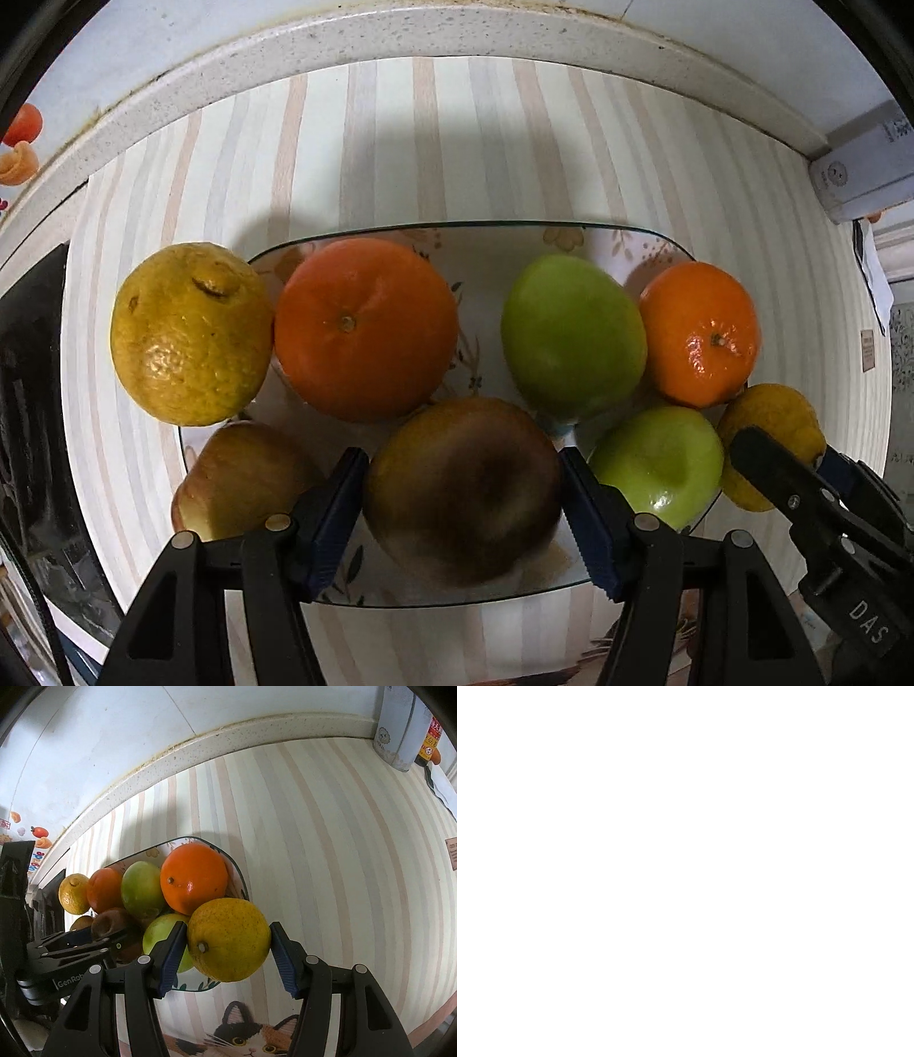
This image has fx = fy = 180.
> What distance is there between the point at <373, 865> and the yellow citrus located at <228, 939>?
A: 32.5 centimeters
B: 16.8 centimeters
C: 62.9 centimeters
B
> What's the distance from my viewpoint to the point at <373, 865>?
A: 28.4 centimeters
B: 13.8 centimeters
B
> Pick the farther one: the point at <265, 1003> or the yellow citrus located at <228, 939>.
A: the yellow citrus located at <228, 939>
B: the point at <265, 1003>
B
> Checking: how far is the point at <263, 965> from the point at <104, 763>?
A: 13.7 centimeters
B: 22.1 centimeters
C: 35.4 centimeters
C
